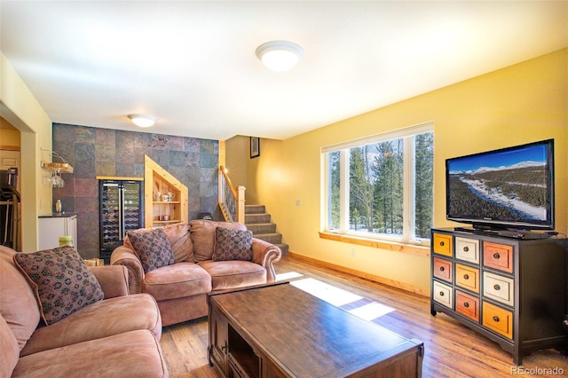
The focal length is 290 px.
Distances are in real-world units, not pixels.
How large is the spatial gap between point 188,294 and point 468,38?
322 centimetres

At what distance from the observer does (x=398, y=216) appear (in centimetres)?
407

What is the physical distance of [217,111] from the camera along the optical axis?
4.32 m

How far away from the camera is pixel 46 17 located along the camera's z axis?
2.06 m

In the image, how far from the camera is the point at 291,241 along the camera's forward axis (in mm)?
6086

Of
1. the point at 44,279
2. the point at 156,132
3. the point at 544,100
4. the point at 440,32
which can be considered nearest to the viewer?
the point at 44,279

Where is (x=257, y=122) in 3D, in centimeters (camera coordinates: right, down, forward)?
(-44, -111, 490)

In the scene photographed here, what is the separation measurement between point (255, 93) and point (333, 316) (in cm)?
267

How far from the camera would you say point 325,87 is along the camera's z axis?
131 inches

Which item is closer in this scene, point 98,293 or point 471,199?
point 98,293

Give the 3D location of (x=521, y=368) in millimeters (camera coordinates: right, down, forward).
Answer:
(1699, 1286, 2109)

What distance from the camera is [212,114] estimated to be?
4523mm

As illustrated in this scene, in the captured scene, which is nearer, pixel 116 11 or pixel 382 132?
pixel 116 11

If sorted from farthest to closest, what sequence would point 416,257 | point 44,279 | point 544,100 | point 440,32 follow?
point 416,257 > point 544,100 > point 440,32 > point 44,279

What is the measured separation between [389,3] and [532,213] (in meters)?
1.91

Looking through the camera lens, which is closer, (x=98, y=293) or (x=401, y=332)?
(x=98, y=293)

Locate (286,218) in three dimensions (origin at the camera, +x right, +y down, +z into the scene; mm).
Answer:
(47, 635, 6297)

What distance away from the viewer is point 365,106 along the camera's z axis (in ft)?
13.2

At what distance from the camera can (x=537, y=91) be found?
2.68 metres

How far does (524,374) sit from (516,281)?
2.03 feet

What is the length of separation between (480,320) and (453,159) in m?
1.51

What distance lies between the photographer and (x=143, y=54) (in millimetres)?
2584

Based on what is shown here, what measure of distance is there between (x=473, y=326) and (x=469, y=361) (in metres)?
0.43
